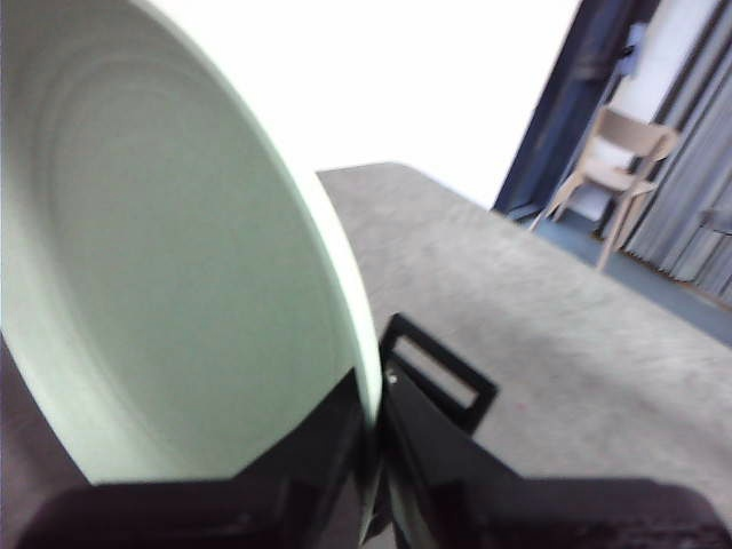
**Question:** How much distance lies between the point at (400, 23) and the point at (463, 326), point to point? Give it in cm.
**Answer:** Between the point at (400, 23) and the point at (463, 326), the distance is 59.8 centimeters.

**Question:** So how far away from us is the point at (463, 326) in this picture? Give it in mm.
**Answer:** From where the picture was taken, the point at (463, 326) is about 675 millimeters away.

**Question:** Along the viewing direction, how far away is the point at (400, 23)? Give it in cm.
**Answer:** From the lens, the point at (400, 23) is about 95.0 centimeters away.

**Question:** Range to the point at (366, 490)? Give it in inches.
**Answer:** The point at (366, 490) lies at roughly 4.5 inches from the camera.

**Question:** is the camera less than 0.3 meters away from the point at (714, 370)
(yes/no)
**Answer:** no

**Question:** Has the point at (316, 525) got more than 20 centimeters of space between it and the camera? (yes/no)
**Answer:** no

